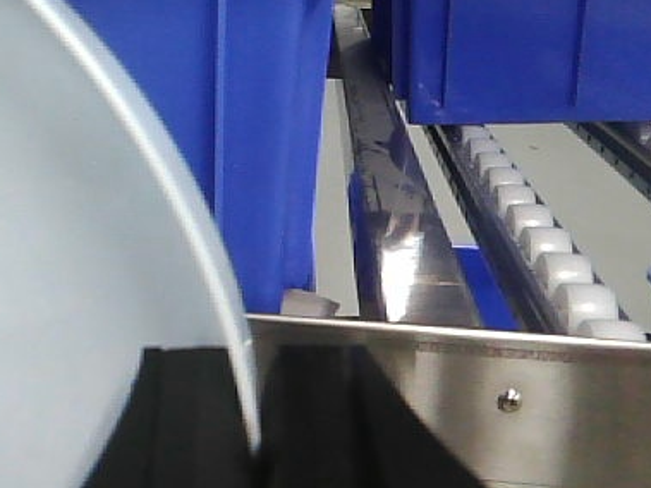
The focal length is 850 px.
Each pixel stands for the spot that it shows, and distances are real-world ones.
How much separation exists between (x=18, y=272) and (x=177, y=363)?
41 millimetres

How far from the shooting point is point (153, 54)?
0.283 m

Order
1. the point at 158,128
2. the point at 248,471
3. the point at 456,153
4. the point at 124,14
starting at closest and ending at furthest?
the point at 248,471
the point at 158,128
the point at 124,14
the point at 456,153

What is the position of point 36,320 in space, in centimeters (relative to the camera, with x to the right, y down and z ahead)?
(-4.7, 1.3, 13.6)

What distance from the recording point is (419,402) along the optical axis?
327 millimetres

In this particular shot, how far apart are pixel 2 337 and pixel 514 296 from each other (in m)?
0.362

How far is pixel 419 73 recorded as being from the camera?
688 millimetres

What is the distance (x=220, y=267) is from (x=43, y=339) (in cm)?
4.1

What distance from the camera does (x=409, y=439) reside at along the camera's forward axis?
93 millimetres

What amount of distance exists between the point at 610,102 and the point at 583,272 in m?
0.301

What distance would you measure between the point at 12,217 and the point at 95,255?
1.5 cm

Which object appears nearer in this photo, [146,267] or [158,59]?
[146,267]

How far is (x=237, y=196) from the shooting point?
311mm

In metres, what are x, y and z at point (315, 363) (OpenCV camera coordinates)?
(-0.001, 0.015, 0.108)

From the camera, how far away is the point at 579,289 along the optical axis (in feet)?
1.391

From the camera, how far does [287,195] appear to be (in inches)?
12.60

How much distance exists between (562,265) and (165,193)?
0.366m

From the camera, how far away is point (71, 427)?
0.458ft

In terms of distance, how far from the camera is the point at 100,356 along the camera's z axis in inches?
5.31

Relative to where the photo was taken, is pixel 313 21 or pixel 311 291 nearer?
pixel 313 21

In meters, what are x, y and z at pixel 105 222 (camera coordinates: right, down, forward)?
(-0.033, -0.003, 0.127)

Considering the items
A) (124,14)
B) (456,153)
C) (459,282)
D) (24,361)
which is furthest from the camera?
(456,153)
